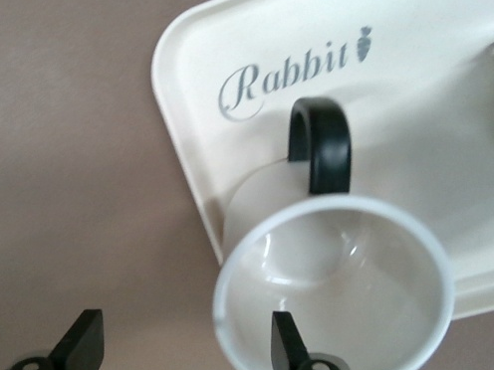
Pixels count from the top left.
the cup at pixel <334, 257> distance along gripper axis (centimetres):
7.3
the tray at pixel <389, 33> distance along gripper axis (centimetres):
4.4
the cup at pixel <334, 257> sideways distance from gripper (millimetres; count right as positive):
86
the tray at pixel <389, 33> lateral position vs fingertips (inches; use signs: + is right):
4.0
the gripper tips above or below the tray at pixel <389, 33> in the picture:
below
